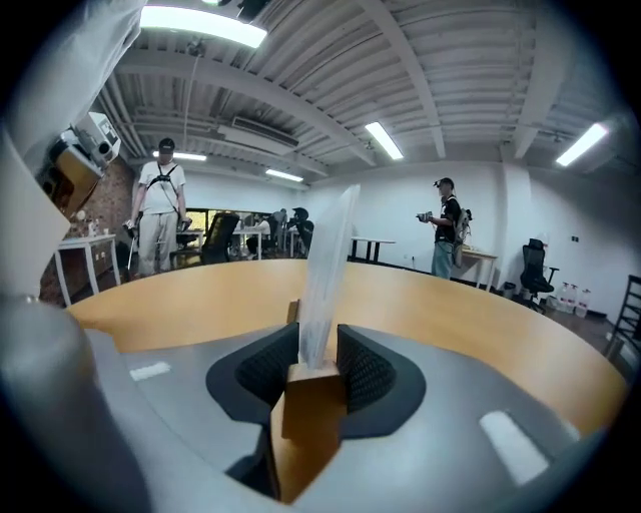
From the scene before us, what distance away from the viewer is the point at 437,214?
9.126 feet

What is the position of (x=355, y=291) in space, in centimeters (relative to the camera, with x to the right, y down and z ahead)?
(8.6, 9.6, 34.9)

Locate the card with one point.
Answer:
[328, 270]

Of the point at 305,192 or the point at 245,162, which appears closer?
the point at 245,162

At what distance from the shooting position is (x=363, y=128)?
8.423ft

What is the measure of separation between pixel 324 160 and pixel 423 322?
16.708ft

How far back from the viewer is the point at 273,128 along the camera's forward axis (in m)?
2.456

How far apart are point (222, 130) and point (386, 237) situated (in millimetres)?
4325

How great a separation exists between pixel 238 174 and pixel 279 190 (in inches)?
67.38

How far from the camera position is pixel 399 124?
2200mm

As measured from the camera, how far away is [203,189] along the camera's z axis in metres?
3.830

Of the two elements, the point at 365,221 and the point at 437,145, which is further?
the point at 365,221

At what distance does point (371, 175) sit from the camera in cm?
382.8

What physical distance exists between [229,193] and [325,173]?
322.8 cm

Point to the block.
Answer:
(312, 407)

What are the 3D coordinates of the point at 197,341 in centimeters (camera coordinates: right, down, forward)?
(-14.8, 11.0, 13.8)

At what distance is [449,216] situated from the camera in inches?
62.10

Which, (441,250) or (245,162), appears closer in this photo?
(441,250)

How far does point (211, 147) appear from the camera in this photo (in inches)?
124.10
